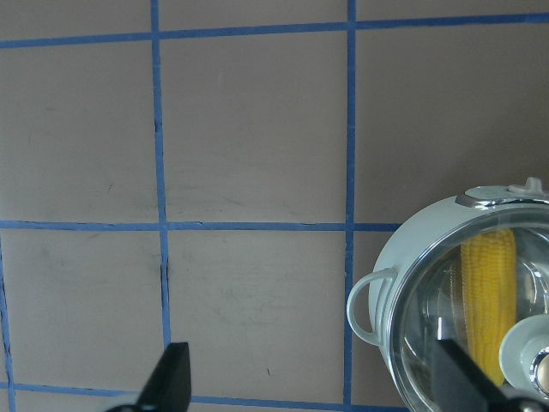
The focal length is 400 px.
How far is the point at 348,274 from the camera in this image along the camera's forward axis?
495mm

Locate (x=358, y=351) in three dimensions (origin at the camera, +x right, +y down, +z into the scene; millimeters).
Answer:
(101, 186, 504)

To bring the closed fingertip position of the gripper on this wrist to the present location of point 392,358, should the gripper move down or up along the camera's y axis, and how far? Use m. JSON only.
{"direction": "down", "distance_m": 0.081}

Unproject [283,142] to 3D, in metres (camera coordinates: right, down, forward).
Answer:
(0.006, -0.077, 0.486)

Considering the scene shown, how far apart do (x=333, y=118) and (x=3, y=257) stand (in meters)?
0.48

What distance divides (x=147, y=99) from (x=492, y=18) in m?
0.42

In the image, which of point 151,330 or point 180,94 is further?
point 151,330

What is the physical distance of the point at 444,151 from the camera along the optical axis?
466 mm

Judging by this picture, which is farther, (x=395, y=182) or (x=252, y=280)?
(x=252, y=280)

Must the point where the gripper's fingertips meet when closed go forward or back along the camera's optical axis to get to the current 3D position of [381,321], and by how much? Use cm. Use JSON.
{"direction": "forward", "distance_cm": 21.0}

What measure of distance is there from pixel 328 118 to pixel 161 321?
342 mm

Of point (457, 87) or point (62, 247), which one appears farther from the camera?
point (62, 247)

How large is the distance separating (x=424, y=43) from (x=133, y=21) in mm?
351

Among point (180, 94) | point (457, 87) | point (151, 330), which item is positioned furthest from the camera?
point (151, 330)

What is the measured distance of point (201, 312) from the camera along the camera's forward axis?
1.715 feet

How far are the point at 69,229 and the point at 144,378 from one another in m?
0.23

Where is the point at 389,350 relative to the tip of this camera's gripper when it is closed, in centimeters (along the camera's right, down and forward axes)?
(8.8, 7.3, 19.8)

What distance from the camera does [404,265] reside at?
0.36 metres

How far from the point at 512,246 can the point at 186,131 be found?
0.39m

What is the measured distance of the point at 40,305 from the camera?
21.65 inches

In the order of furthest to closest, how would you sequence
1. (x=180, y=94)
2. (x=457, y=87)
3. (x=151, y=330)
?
(x=151, y=330) → (x=180, y=94) → (x=457, y=87)

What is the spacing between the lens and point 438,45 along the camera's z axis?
1.489ft

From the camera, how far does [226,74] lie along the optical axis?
19.08 inches

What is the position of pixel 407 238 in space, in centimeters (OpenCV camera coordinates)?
(13.0, 3.3, 40.0)

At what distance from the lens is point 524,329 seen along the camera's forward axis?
0.32 meters

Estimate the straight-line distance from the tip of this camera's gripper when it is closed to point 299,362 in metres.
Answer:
0.38

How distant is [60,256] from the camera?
0.54 metres
